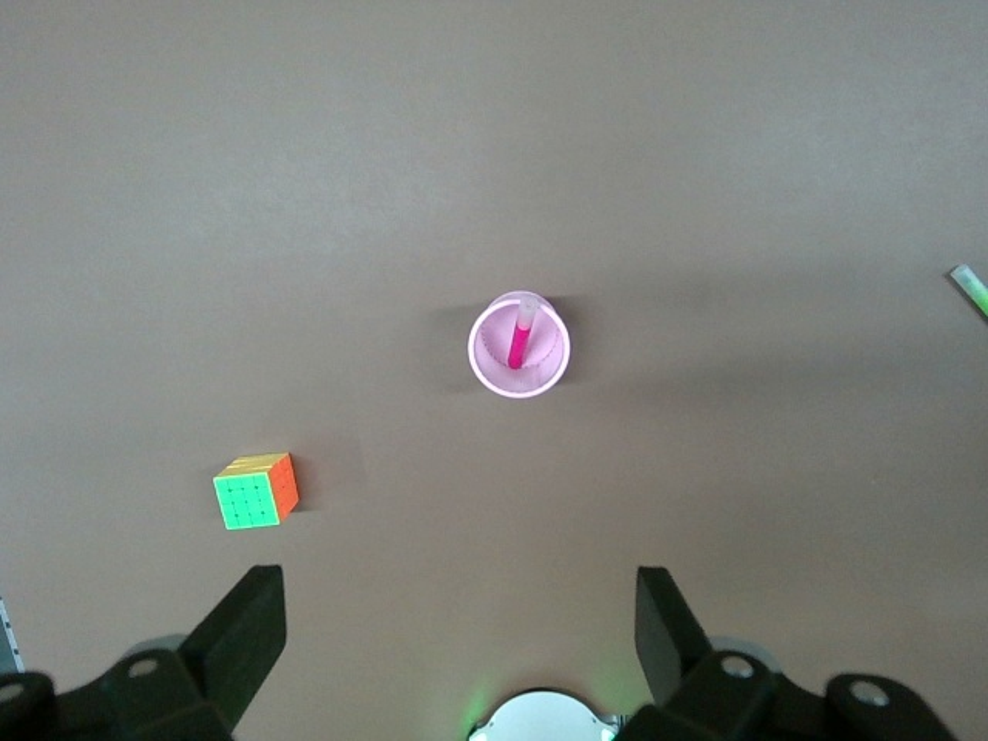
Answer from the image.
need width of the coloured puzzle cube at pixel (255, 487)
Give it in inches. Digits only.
3.1
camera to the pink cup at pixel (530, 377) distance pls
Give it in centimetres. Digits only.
59.1
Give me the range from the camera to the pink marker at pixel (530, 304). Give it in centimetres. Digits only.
51.8
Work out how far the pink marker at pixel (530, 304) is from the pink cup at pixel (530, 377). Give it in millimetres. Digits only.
97
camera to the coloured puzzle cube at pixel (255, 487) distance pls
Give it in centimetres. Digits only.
62.4
